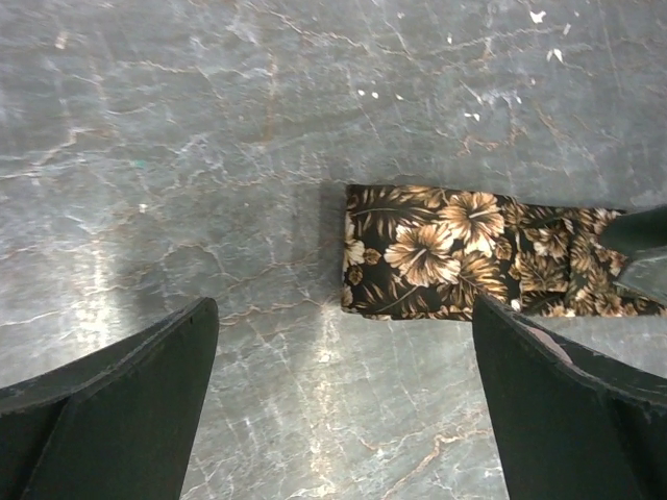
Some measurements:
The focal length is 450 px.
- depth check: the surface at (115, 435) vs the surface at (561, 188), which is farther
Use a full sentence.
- Depth comparison of the surface at (115, 435) and the surface at (561, 188): the farther is the surface at (561, 188).
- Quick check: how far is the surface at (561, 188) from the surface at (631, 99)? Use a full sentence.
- From the surface at (561, 188) to the surface at (631, 99) it is 84 mm.
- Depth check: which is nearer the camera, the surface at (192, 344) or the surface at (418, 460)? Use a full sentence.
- Checking the surface at (192, 344) against the surface at (418, 460), the one with less depth is the surface at (192, 344).
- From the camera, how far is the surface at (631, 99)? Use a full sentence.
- By my estimate, the surface at (631, 99) is 281 mm from the camera.
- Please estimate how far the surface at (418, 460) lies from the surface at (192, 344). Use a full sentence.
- The straight-line distance between the surface at (418, 460) and the surface at (192, 344) is 163 mm.
